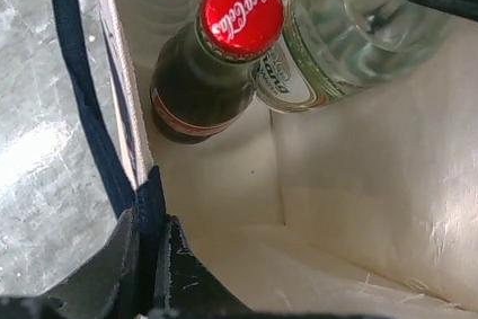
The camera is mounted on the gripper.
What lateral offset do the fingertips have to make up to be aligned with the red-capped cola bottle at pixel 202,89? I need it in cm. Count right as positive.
+1.7
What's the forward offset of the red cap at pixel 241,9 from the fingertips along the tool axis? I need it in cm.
5.1
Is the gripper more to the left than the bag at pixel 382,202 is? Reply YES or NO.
YES
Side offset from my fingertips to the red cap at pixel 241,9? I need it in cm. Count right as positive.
+2.7
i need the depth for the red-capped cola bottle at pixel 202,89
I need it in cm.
19.8
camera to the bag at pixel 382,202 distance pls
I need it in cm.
23.9
